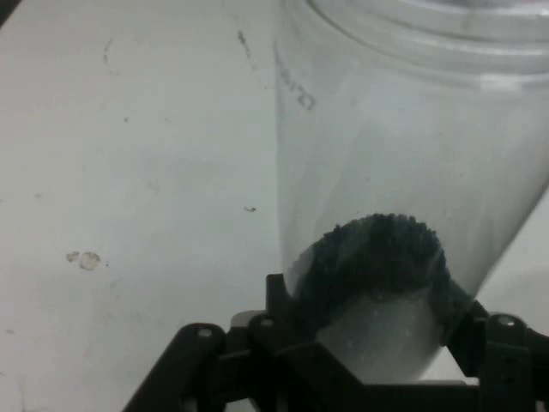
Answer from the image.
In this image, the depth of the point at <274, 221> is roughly thirty-three centimetres.
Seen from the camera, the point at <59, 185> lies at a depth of thirty-five centimetres.
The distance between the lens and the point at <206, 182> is thirty-five centimetres.
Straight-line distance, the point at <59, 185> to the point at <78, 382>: fourteen centimetres.
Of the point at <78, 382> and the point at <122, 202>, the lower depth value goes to the point at <78, 382>.
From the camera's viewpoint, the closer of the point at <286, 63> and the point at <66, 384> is the point at <66, 384>.
